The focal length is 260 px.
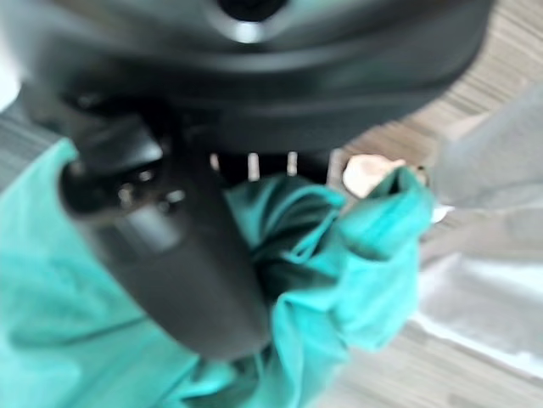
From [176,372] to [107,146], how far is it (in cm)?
7.7

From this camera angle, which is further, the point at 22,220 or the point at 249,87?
the point at 22,220

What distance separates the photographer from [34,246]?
0.083 m

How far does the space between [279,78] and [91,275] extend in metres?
0.085

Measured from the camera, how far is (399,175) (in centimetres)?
9.7

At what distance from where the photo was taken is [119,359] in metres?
0.087

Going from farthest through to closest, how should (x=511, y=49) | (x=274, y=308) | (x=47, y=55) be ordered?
(x=511, y=49)
(x=274, y=308)
(x=47, y=55)

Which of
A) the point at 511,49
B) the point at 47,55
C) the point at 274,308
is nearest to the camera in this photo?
the point at 47,55

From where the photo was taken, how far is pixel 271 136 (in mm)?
63

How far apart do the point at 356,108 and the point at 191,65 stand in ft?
0.111

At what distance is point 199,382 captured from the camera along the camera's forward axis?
0.088m

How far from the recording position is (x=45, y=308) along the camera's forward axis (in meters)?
0.084

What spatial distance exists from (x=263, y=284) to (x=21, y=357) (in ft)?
0.260

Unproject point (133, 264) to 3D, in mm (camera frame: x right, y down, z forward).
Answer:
(-30, 11, 56)

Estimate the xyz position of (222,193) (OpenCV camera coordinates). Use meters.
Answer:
(-0.013, -0.005, 0.068)

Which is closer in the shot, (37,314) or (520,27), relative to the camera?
(37,314)

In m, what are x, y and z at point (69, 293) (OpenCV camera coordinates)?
(-0.067, 0.027, 0.085)

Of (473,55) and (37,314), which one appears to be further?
(37,314)

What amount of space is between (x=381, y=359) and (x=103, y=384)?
32.47 inches

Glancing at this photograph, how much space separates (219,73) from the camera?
0.156 feet

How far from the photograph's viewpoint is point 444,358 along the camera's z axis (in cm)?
72.6

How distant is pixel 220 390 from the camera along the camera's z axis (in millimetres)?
90
